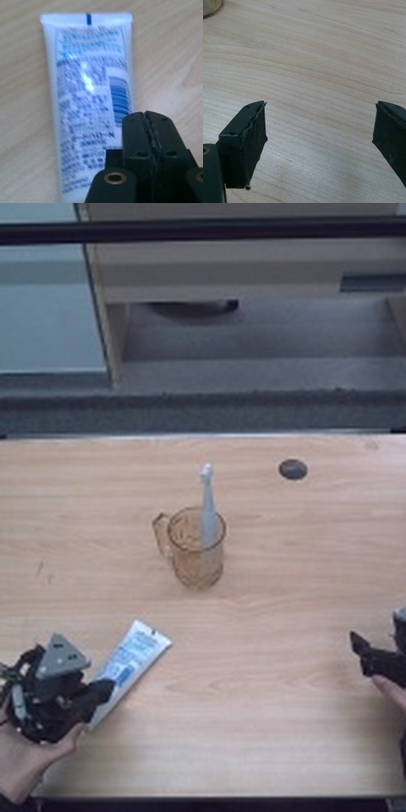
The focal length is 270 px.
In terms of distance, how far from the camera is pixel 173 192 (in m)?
0.076

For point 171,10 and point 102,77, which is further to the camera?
point 171,10

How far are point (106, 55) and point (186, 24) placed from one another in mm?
81

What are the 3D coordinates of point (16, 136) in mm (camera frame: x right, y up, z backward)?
(-48, -20, -156)

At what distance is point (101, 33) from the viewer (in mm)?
172

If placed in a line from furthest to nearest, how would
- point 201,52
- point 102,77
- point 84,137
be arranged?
1. point 201,52
2. point 102,77
3. point 84,137

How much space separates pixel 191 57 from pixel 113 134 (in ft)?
0.319

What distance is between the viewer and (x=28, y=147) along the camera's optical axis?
0.153 meters

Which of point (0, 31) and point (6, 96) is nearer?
point (6, 96)

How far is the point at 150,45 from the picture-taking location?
190mm

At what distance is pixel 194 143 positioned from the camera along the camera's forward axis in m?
0.157

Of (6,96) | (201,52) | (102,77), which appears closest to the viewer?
(102,77)

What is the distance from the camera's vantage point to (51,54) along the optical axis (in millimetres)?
161

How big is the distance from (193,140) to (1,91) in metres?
0.120

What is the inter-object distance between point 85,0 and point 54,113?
0.104 m

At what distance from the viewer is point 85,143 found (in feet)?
0.391

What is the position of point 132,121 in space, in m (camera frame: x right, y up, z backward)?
(0.012, -0.008, -0.106)

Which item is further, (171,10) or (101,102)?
(171,10)

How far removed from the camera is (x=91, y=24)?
179mm

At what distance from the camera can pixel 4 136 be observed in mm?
156

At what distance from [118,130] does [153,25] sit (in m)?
0.105

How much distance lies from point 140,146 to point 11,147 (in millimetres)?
94

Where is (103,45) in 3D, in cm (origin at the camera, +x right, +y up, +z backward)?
(0.2, 3.3, -16.2)
